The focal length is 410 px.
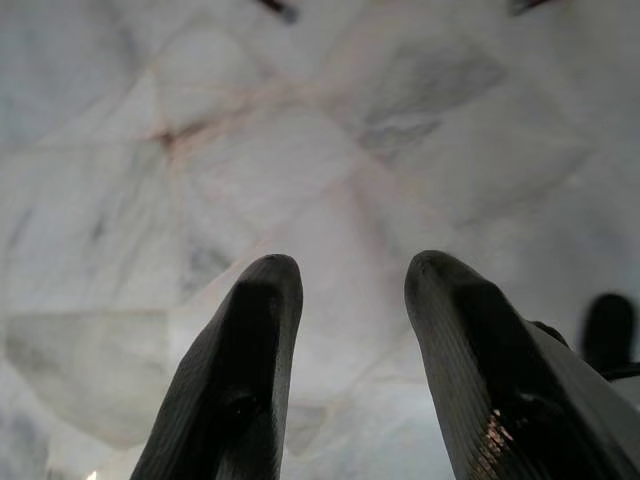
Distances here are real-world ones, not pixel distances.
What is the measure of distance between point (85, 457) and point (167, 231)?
45.9cm

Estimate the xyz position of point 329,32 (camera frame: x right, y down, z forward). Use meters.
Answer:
(0.013, -0.388, 0.760)

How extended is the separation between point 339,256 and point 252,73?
15.24 inches

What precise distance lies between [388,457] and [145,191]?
2.073 ft

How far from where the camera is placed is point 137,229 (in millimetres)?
765

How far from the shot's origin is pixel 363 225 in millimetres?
674

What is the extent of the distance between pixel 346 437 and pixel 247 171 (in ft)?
1.585

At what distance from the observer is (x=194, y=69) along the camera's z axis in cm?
77.9

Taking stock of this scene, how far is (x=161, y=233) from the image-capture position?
0.752m

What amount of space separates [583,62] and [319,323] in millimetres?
704

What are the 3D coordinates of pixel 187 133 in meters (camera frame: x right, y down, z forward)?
(-0.255, -0.201, 0.769)

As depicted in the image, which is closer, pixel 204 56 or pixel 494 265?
pixel 494 265

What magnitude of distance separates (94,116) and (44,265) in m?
0.311

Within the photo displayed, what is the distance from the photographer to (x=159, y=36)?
31.11 inches

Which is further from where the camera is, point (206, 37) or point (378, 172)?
point (206, 37)

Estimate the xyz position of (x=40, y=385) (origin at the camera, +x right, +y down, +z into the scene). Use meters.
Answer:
(-0.553, 0.286, 0.798)

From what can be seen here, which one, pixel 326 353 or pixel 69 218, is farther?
pixel 69 218

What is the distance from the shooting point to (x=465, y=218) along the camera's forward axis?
65.9 cm

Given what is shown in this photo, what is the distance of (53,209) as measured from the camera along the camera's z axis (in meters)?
0.806

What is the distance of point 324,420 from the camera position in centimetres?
66.7

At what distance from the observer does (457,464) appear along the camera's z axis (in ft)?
0.239
